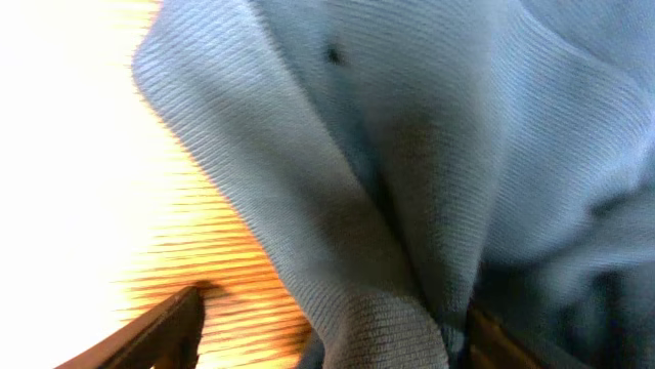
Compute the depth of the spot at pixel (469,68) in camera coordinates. Roughly 2.8in from the viewpoint.
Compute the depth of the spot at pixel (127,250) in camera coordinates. Roughly 3.6in from the viewpoint.
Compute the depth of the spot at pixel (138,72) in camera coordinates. Roughly 2.9in from the viewpoint.
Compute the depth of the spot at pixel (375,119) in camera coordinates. Roughly 3.1in from the viewpoint.
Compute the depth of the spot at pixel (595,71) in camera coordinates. Roughly 3.6in from the viewpoint.
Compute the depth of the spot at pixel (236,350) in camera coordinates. Roughly 4.2in from the viewpoint.
